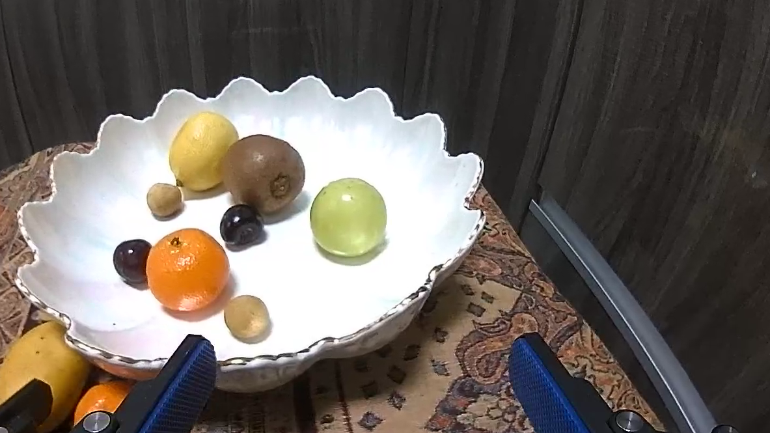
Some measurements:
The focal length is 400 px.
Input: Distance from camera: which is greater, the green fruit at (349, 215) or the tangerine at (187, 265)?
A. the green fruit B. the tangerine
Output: A.
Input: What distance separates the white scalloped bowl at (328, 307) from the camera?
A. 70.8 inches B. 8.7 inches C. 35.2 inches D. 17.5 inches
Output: B.
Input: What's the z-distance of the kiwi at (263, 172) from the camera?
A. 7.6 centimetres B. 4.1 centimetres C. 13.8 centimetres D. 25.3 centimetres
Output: D.
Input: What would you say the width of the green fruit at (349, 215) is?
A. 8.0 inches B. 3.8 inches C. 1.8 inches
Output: C.
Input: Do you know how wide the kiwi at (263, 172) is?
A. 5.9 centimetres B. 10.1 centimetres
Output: A.
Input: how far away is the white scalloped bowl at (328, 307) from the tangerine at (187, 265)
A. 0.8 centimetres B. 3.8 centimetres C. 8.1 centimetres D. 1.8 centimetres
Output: C.
